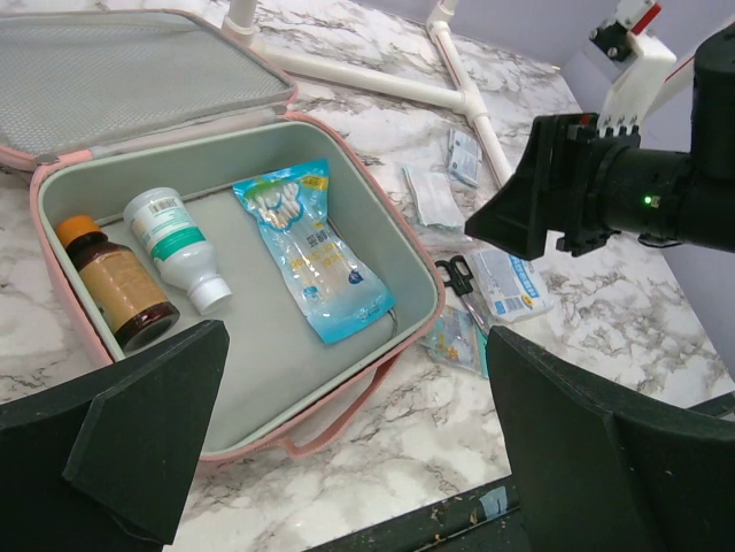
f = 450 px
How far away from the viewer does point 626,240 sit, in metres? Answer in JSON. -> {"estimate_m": 0.758}
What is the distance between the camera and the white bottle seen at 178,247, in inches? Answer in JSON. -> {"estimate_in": 13.2}
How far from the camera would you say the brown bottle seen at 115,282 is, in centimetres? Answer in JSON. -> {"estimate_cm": 30.2}
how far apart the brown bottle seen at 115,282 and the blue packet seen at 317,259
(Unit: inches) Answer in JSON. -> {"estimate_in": 6.8}
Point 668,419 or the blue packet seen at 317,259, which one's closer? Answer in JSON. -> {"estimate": "point 668,419"}
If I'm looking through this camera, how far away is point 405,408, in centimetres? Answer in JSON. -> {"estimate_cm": 42.0}
